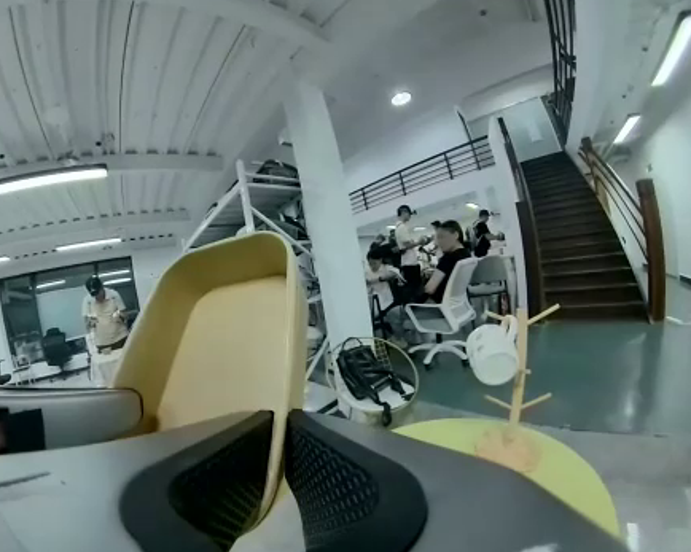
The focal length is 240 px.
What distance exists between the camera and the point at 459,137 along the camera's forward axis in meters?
6.290

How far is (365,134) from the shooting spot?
25.293ft

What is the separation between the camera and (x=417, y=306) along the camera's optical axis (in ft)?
6.400

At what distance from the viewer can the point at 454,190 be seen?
6.648 metres

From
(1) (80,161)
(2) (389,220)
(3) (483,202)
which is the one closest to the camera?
(1) (80,161)

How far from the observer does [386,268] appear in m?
2.988

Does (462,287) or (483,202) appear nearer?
(462,287)

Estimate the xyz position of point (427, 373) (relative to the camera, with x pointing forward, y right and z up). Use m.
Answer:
(1.839, 0.671, -0.749)

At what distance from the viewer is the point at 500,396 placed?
1.360 m

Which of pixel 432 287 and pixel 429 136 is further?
pixel 429 136

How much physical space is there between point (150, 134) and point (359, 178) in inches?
292.68

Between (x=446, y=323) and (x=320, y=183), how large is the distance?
1.373m

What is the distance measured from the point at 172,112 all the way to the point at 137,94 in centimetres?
38.5

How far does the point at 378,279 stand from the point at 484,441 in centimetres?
241.2

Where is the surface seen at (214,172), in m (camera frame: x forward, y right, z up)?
(2.594, -1.567, 1.338)

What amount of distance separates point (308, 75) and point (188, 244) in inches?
86.01

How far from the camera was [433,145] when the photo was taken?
22.091ft

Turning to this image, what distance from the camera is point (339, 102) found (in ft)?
19.716

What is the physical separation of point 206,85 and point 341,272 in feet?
6.275

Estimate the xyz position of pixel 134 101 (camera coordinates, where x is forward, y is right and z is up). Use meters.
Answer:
(1.266, -1.608, 1.528)

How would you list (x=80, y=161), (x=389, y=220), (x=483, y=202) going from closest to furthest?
(x=80, y=161) → (x=483, y=202) → (x=389, y=220)

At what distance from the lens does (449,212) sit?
686.0 cm

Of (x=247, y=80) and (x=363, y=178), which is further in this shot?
(x=363, y=178)
